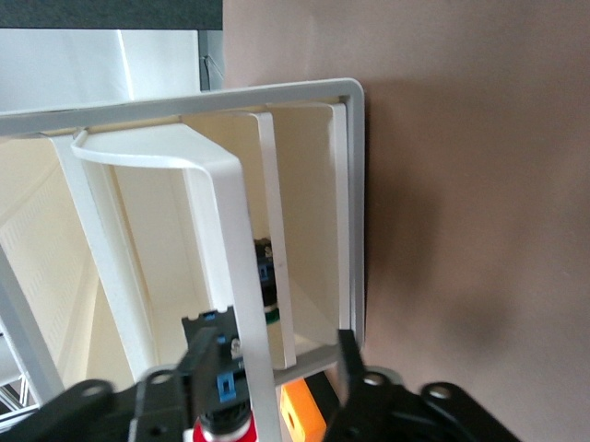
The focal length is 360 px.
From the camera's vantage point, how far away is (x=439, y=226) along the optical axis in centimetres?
25.5

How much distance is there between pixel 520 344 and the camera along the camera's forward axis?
0.213 meters

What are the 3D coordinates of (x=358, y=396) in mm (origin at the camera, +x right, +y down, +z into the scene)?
(18, 51, 106)

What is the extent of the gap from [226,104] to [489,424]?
9.14 inches

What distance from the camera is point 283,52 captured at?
43.4 cm

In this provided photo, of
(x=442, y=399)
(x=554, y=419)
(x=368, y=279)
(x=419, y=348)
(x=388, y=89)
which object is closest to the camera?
(x=442, y=399)

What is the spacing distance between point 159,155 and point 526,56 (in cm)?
18.4

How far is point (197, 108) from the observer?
243mm

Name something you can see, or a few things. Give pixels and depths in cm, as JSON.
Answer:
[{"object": "white arched handle", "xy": [231, 231], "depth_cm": 13.4}]

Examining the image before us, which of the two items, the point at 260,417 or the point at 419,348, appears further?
the point at 419,348

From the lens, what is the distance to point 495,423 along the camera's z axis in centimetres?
9.4

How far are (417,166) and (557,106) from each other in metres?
0.102

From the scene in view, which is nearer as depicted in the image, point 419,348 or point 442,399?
point 442,399

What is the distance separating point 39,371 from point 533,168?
341 mm

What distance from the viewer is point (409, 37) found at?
0.247m

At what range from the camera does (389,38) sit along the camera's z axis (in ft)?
0.869

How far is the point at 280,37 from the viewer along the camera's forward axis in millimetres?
435

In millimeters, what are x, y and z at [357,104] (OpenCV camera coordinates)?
(49, -100, 295)
